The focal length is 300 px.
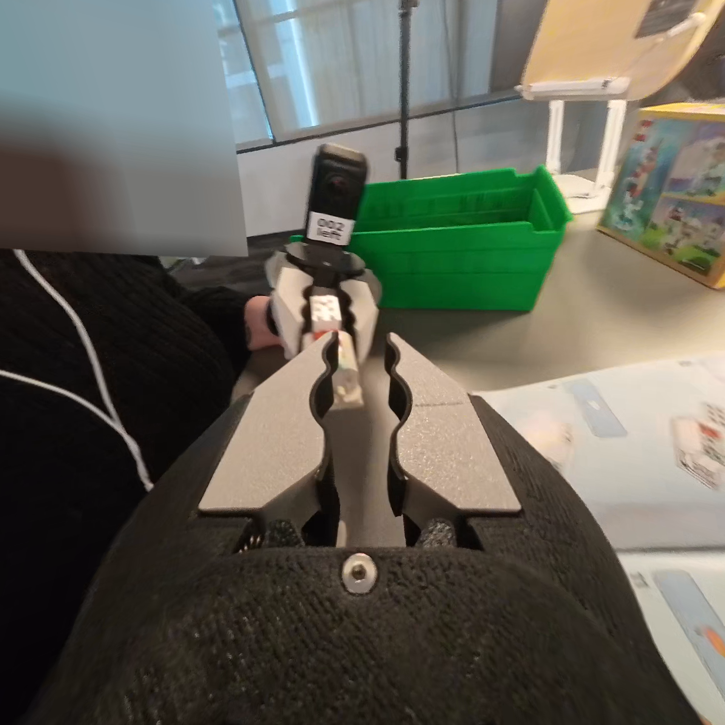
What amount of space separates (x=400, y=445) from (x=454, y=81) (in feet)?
10.192

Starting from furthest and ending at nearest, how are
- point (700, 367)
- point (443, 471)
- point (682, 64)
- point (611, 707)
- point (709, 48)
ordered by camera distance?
point (709, 48), point (682, 64), point (700, 367), point (443, 471), point (611, 707)

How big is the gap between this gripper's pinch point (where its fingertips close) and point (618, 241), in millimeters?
475

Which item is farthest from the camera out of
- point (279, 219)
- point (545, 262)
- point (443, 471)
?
point (279, 219)

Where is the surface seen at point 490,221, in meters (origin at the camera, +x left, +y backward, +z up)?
(-0.194, -0.462, 0.214)

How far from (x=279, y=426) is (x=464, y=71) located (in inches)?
122.68

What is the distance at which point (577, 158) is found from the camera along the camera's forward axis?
7.850 feet

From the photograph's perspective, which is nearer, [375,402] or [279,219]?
[375,402]

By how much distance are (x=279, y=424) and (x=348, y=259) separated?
23.2 centimetres

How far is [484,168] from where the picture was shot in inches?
99.62

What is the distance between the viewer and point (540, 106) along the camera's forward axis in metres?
2.279

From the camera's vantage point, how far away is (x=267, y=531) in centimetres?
6.4

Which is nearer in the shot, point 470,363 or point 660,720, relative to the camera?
point 660,720

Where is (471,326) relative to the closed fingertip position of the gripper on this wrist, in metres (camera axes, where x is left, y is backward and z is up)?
(-0.122, -0.186, 0.027)

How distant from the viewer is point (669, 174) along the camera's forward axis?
0.344m

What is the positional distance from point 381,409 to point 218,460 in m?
0.205

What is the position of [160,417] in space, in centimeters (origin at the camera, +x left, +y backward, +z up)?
(14.7, -22.1, -4.0)

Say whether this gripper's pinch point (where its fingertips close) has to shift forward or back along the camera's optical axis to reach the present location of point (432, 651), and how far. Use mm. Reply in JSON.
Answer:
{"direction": "back", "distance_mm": 111}

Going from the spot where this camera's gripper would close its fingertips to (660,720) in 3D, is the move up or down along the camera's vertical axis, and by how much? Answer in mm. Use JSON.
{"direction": "down", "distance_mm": 59}

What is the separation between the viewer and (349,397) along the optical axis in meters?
0.170

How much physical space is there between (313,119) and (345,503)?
10.245ft

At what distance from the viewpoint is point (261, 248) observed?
282.2 cm

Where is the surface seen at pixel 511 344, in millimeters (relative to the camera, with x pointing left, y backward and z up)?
(-150, -307, 18)

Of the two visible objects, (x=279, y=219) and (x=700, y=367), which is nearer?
(x=700, y=367)

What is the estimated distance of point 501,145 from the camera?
95.76 inches

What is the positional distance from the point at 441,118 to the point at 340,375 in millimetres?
2981

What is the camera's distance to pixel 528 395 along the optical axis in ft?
0.744
